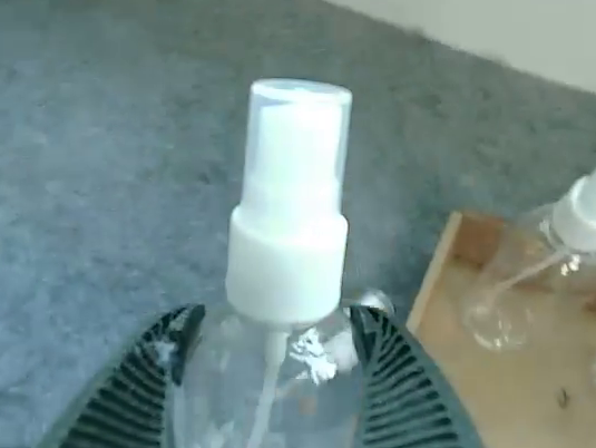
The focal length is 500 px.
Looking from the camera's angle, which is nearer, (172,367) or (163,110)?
(172,367)

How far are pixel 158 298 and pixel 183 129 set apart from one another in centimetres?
12.9

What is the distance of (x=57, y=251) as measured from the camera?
0.30 m

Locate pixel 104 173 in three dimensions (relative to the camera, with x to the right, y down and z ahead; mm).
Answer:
(-130, -34, 335)

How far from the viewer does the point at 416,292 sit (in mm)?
283

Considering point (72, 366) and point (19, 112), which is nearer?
point (72, 366)

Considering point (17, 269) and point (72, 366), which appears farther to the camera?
point (17, 269)

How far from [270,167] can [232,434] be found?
5.5 cm

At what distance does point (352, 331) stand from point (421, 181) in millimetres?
231

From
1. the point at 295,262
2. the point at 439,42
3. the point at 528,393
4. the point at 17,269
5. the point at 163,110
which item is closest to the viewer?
the point at 295,262

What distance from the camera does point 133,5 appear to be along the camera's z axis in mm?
436

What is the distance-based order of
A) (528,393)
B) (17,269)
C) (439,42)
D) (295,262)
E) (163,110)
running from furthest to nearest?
(439,42) > (163,110) > (17,269) > (528,393) > (295,262)

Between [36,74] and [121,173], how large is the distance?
13.2 centimetres

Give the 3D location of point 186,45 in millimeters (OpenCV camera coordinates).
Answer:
(-90, -144, 404)

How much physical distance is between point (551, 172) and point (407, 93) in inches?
4.42

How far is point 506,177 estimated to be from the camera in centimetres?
32.3

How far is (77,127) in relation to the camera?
0.36 meters

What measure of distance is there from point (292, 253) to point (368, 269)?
0.20 m

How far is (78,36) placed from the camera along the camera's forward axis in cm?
41.5

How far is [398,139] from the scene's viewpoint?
13.51 inches

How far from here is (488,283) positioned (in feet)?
0.81

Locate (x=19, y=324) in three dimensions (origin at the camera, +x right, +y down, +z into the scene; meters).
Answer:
(-0.155, 0.056, 0.279)

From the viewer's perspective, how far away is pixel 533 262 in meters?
0.20
